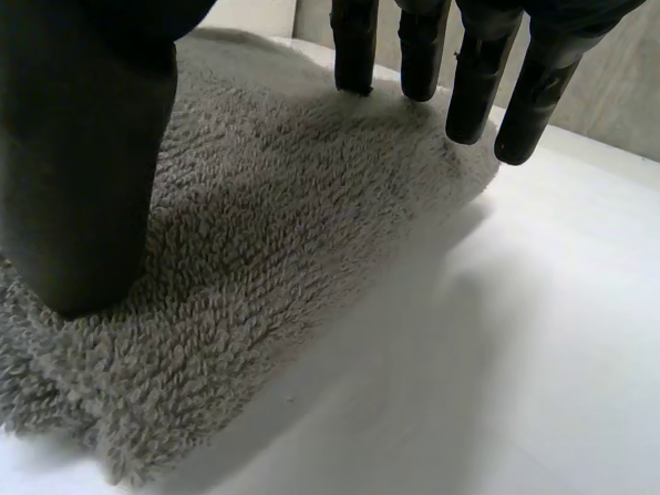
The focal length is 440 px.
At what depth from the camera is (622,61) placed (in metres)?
0.516

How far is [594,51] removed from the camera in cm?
53.3

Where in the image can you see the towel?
(286, 244)

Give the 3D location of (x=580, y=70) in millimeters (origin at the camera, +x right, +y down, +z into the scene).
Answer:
(320, -226, 548)

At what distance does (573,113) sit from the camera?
567mm

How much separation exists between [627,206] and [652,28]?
25.8cm

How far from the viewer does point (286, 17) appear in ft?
2.702

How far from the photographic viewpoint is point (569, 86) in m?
0.562

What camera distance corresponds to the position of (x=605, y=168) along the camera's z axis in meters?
0.462

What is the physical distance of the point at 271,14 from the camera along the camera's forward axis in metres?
0.801

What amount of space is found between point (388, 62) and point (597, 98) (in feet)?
1.091

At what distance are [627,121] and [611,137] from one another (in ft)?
0.081

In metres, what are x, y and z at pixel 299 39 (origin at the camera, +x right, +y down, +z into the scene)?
(-0.059, -0.405, 0.848)

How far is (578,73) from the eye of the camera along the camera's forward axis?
1.809 feet

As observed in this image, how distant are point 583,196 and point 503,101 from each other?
0.293 meters
